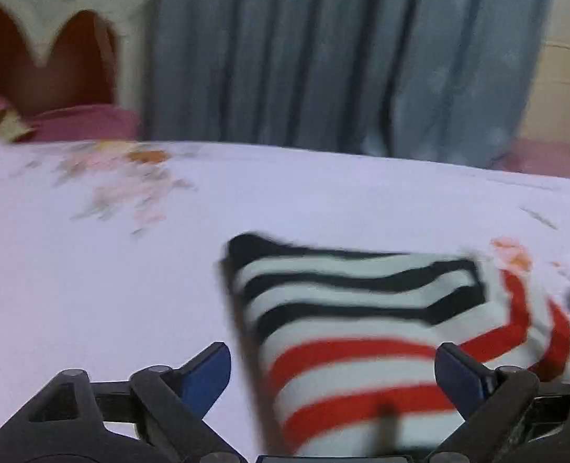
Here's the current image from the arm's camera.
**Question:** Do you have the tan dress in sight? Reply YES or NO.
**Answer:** NO

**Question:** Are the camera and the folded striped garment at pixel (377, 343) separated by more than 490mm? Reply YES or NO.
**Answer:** NO

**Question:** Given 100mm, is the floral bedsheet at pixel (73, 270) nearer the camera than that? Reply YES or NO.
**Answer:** NO

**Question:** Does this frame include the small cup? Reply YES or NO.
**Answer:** NO

